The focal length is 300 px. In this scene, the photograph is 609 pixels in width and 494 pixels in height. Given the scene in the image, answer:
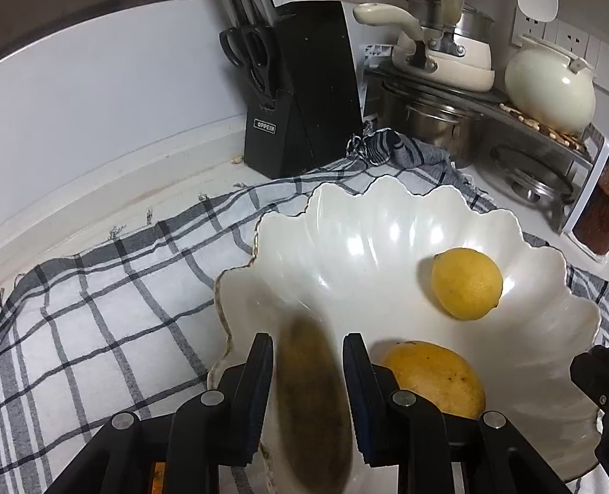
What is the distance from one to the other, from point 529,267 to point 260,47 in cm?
34.3

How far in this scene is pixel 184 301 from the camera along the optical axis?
246mm

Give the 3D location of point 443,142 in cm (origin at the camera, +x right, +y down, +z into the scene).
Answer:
(21.4, -16.4, 41.5)

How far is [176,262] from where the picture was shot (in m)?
0.28

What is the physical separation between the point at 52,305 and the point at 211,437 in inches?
11.21

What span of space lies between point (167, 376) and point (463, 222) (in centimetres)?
28.8

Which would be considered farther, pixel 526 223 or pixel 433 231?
pixel 526 223

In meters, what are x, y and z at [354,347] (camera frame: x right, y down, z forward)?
(0.018, 0.036, 0.103)

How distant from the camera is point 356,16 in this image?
0.838 feet

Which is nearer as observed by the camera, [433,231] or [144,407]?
[144,407]

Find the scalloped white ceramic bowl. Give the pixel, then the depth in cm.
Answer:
[557,324], 18.5 cm

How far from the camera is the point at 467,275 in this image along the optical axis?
8.18 inches

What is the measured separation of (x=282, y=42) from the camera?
0.851ft

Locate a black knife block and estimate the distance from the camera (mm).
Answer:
(301, 88), 313 mm

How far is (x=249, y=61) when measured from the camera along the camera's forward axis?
29.5 cm

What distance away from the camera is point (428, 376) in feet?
0.51

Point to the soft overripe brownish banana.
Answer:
(311,417)

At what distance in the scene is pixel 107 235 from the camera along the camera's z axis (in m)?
0.31

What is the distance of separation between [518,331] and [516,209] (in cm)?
26.0

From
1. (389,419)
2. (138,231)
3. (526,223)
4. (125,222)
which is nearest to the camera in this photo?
(389,419)
